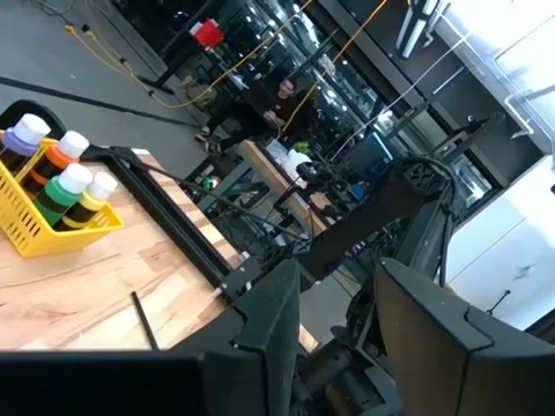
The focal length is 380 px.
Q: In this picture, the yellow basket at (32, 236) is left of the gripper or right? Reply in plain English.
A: In the photo, the yellow basket at (32, 236) is found to the left of the gripper.
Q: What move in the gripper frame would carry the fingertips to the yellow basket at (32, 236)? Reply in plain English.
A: The hand-frame displacement from the fingertips to the yellow basket at (32, 236) is 11.8 inches to the left, 4.0 inches down and 10.1 inches forward.
